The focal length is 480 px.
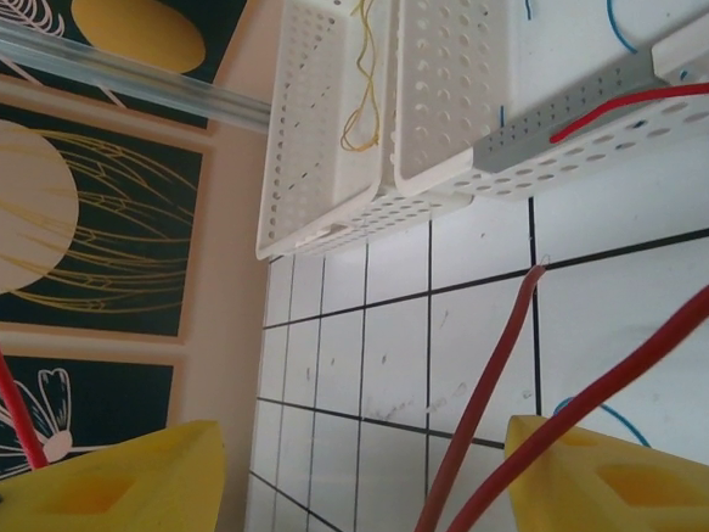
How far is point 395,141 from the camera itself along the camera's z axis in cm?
27.3

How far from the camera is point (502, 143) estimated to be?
0.196 m

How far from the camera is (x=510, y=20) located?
0.323 meters

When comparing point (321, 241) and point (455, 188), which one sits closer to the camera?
point (455, 188)

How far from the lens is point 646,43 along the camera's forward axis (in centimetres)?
23.2

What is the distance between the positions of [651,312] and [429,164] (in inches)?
5.26

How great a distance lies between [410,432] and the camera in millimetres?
358

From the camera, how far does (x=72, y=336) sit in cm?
66.6

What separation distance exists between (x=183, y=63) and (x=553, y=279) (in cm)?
69.6

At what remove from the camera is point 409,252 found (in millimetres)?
397

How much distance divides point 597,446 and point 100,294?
740mm

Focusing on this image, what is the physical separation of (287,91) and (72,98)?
1.326 feet

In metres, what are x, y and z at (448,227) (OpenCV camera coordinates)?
(0.069, -0.029, 0.355)

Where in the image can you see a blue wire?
[609,3]

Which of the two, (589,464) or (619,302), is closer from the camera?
(589,464)

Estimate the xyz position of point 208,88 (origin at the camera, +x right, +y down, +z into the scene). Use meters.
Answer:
(-0.244, -0.297, 0.800)

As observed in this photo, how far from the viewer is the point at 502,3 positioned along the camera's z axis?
0.327 meters

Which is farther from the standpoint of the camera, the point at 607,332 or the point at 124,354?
the point at 124,354
